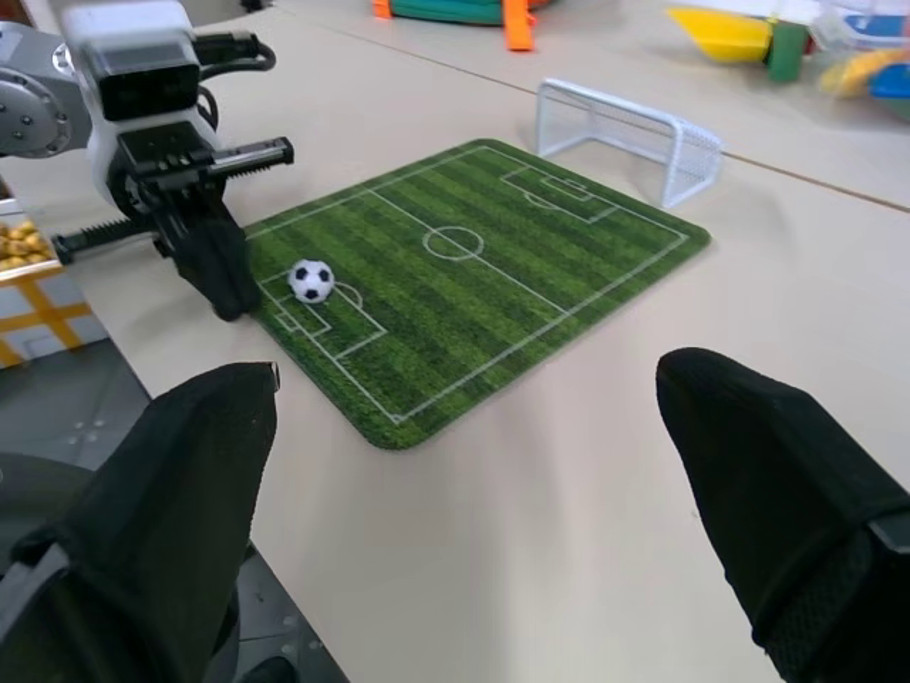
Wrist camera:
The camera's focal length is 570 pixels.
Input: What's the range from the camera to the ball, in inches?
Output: 11.1 in.
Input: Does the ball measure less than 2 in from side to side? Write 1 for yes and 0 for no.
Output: 1
